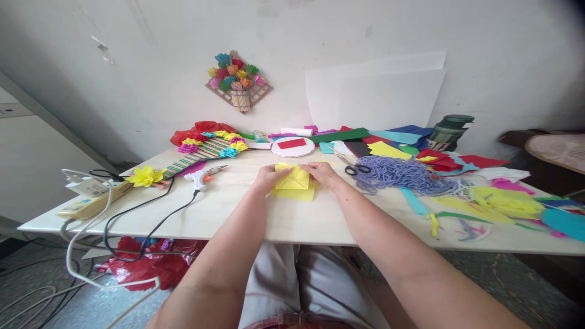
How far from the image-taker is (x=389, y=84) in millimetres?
578

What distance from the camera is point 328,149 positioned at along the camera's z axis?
584 millimetres

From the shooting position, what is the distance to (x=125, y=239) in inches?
38.89

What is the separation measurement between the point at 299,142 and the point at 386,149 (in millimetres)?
337

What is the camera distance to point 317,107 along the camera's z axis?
2.213 ft

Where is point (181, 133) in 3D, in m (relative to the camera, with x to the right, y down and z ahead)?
(-0.486, -0.180, 0.658)

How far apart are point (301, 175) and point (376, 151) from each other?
359 mm

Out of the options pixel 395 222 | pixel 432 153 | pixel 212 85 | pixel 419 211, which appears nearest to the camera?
pixel 395 222

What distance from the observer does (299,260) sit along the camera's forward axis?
1.487ft

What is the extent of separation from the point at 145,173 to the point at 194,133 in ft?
1.112

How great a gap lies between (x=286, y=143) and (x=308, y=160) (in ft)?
0.510

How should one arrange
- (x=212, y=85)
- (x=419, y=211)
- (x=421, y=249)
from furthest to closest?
(x=212, y=85) → (x=419, y=211) → (x=421, y=249)

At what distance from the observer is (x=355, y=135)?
2.067 feet

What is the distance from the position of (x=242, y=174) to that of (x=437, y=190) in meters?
0.534

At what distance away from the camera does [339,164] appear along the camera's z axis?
49.0 centimetres

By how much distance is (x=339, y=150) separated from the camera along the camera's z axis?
0.570m

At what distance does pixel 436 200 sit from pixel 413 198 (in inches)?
2.11

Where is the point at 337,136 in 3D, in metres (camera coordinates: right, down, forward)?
(0.229, -0.163, 0.653)

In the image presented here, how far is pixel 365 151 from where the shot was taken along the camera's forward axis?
546 millimetres

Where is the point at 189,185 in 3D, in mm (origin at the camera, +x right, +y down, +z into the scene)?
(-282, 86, 413)

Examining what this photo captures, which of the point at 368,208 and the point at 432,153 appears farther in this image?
the point at 432,153

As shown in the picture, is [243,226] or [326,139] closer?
[243,226]

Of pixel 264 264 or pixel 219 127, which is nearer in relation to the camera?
pixel 264 264
